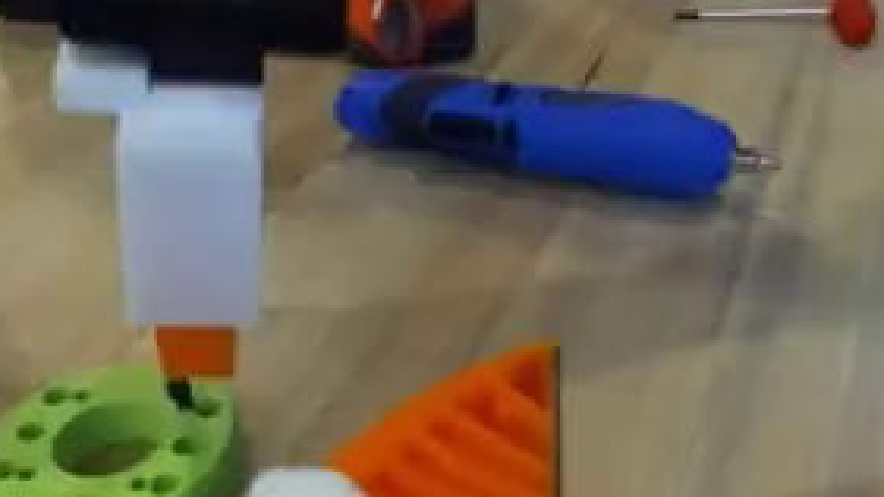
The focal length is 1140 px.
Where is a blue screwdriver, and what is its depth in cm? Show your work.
Pixel: (627, 143)
Edge pixels: (342, 95), (776, 167)
Size in pixels = √((776 − 342)² + (167 − 95)²) = 440 px
Real size ≈ 22.4 cm
Distance from the camera = focal length × real size / size in pixels = 1140 × 22.4 / 440 = 58.0 cm
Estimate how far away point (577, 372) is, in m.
0.456
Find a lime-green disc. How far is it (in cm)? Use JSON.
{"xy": [108, 473], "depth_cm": 40.9}
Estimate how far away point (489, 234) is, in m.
0.538
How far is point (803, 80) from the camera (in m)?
0.673
